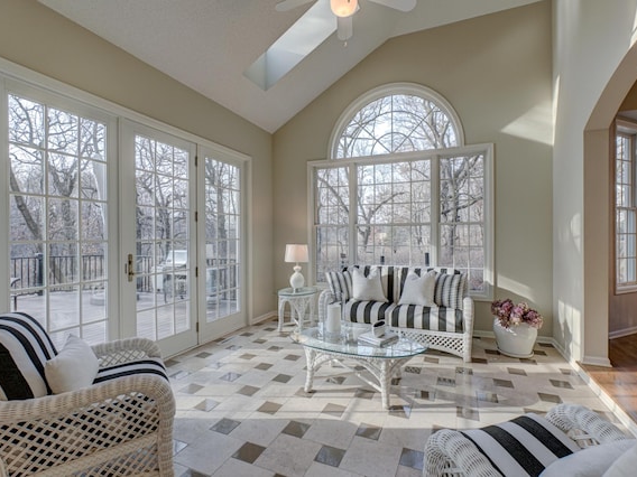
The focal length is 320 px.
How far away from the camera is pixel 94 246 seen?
9.33 feet

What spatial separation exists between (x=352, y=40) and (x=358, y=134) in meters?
1.20

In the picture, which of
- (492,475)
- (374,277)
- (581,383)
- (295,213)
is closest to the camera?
(492,475)

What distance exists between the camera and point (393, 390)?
265 centimetres

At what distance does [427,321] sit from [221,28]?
3.63 m

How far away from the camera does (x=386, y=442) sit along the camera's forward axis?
6.49 feet

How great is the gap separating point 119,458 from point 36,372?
0.55m

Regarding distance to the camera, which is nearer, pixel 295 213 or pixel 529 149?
pixel 529 149

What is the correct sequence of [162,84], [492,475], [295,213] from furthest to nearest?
[295,213] > [162,84] > [492,475]

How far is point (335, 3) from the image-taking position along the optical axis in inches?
104

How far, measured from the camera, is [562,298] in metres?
3.44

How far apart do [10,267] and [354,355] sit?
245 centimetres

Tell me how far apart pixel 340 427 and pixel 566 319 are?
2.76 metres

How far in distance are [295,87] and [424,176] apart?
217 centimetres

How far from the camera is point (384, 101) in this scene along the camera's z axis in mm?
4656

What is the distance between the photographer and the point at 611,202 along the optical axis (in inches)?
142

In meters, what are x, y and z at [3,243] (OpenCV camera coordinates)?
(-2.10, 0.03, 2.25)

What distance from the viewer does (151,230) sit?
3.34 m

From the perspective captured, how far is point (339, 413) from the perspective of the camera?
233 centimetres

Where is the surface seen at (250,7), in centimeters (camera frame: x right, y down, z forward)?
(-64, -221, 312)

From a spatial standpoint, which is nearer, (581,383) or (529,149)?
(581,383)

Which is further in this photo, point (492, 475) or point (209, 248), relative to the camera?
point (209, 248)

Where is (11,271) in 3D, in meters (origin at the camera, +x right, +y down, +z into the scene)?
(-2.09, 0.23, 2.30)
